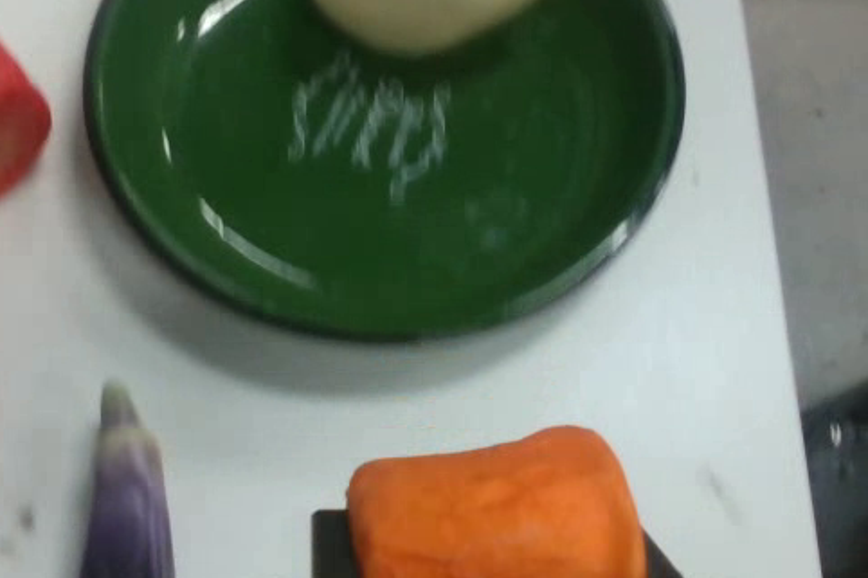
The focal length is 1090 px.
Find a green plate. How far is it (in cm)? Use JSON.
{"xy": [353, 191], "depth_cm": 42.3}
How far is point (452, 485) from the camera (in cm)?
16.1
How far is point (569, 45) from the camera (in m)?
0.44
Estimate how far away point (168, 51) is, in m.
0.43
